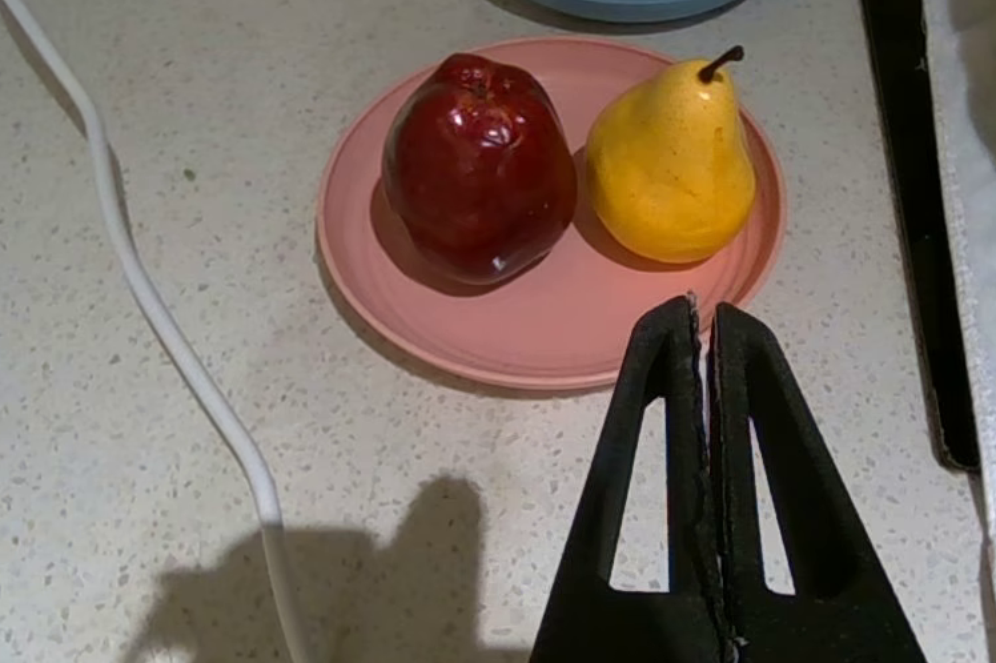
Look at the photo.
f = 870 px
Operator: The red apple or the flat pink plate: which one is nearer the camera? Answer in JSON.
Robot: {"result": "red apple"}
Operator: Quick check: how far is the flat pink plate from the red apple in cm? Answer in JSON.
Robot: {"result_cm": 7.2}
Operator: Would you say the red apple is wider than 10cm? Answer in JSON.
Robot: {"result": false}
